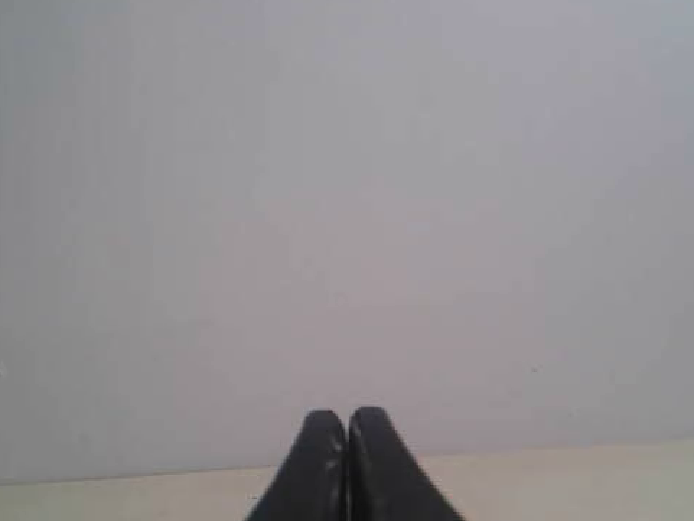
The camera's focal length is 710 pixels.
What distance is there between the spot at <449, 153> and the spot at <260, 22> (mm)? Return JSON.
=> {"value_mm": 199}
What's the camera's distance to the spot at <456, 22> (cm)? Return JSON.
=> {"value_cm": 60.1}
